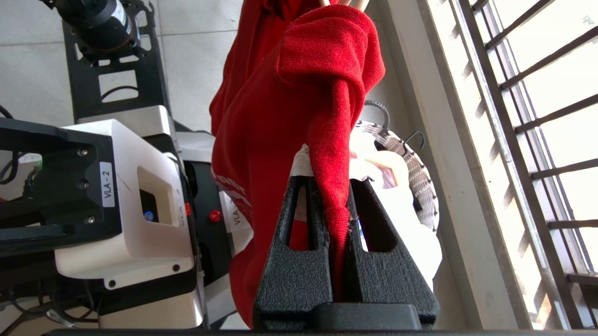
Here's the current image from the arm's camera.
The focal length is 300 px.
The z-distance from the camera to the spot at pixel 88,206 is 11.0 in.
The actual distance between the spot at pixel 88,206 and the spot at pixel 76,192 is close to 0.6 in.
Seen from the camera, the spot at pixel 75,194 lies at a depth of 10.9 in.
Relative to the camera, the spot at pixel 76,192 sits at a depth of 10.9 in.
